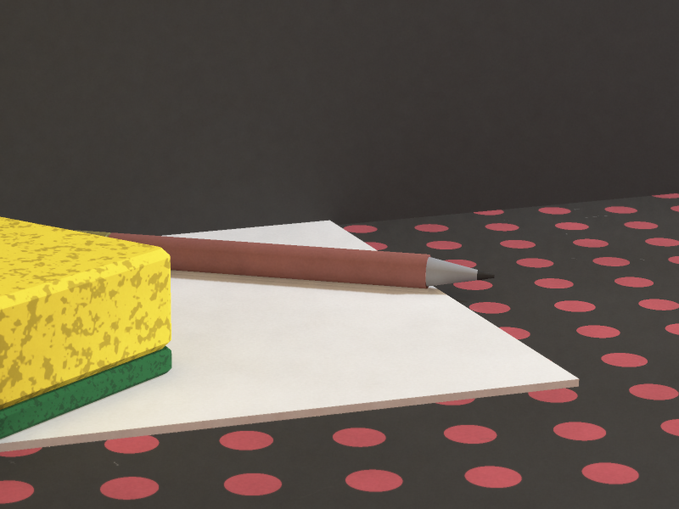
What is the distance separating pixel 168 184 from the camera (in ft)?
1.66

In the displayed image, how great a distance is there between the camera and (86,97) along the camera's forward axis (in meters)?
0.49

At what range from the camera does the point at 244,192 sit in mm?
516

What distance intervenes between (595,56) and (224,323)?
21.3 cm

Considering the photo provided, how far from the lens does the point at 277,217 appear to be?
524 millimetres

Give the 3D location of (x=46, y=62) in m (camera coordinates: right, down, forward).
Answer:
(-0.090, -0.059, 0.478)

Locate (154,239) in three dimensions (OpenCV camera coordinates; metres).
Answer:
(-0.055, -0.004, 0.462)

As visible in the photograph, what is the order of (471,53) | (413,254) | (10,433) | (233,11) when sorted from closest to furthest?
(10,433) < (413,254) < (233,11) < (471,53)

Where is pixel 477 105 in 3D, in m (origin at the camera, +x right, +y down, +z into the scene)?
(0.048, -0.052, 0.546)

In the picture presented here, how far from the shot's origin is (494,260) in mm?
490

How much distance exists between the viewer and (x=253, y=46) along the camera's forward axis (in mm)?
506

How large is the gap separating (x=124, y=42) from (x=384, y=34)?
0.297ft

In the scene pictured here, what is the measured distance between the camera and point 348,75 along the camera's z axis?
523 mm

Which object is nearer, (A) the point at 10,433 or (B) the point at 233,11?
(A) the point at 10,433

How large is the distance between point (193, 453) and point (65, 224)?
181mm

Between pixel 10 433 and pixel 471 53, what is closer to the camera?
pixel 10 433

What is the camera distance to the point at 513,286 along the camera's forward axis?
0.46 metres

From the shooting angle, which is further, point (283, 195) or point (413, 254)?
point (283, 195)

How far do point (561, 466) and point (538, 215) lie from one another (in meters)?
0.24

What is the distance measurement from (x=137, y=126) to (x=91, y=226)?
35 mm

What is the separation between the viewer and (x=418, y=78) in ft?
1.75

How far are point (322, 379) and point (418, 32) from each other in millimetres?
194

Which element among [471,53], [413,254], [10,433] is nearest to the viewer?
[10,433]
